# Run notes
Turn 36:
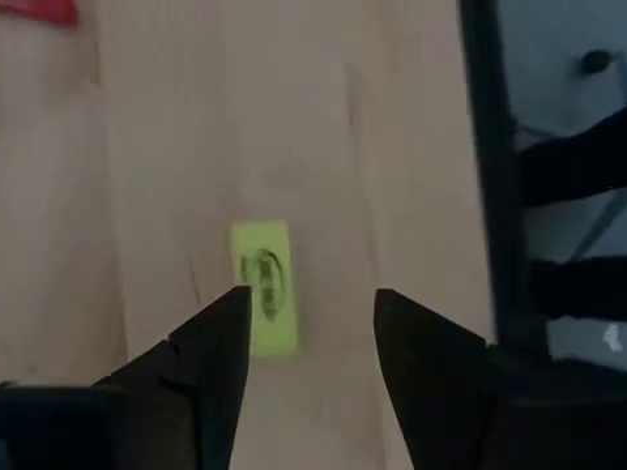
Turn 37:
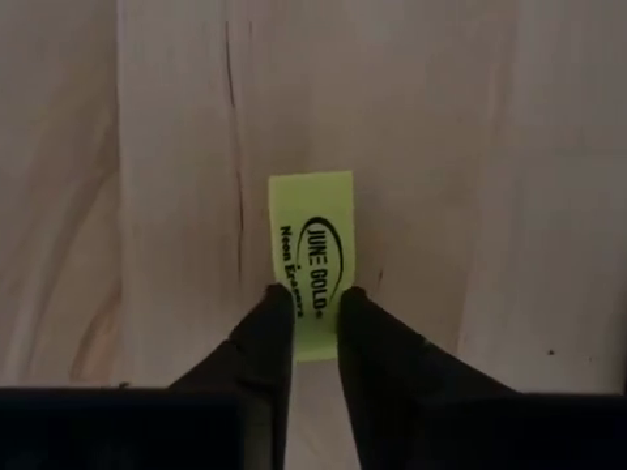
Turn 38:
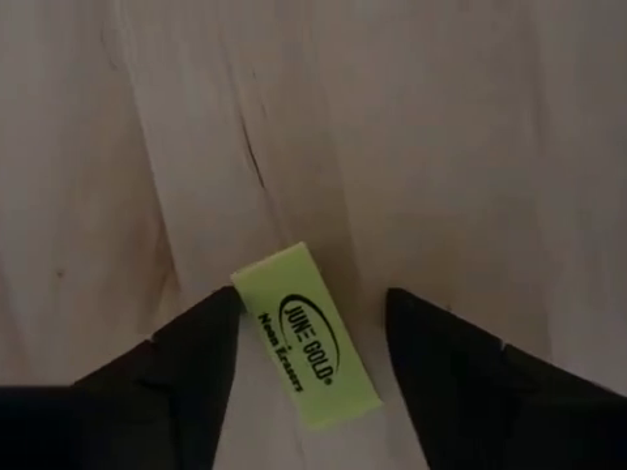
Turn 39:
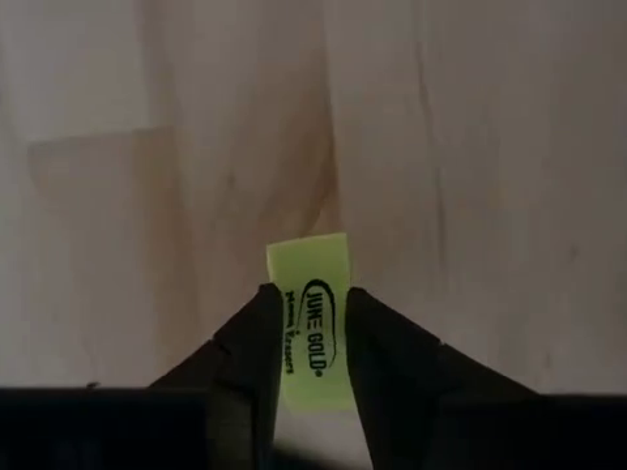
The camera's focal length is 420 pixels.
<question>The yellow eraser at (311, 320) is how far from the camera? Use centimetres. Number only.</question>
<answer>10.8</answer>
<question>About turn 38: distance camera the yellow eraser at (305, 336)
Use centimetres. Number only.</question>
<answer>10.6</answer>
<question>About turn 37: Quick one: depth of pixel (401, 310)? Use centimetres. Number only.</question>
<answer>11.5</answer>
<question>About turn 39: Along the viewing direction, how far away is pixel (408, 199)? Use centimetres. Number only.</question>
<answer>12.9</answer>
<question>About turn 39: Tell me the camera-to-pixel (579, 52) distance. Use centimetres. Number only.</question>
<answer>12.2</answer>
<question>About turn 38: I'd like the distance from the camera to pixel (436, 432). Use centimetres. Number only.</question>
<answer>8.1</answer>
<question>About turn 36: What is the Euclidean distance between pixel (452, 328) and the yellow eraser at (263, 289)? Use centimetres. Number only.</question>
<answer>8.9</answer>
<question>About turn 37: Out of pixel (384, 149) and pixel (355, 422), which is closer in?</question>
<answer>pixel (355, 422)</answer>
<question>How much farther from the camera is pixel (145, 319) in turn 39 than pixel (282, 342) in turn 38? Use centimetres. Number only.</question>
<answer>2.8</answer>
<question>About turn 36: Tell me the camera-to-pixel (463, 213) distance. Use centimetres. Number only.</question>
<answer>18.8</answer>
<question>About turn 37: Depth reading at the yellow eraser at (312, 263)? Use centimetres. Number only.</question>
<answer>10.2</answer>
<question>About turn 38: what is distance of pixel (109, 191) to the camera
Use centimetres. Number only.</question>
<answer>10.4</answer>
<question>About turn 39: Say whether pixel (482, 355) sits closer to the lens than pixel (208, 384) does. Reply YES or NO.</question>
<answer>NO</answer>
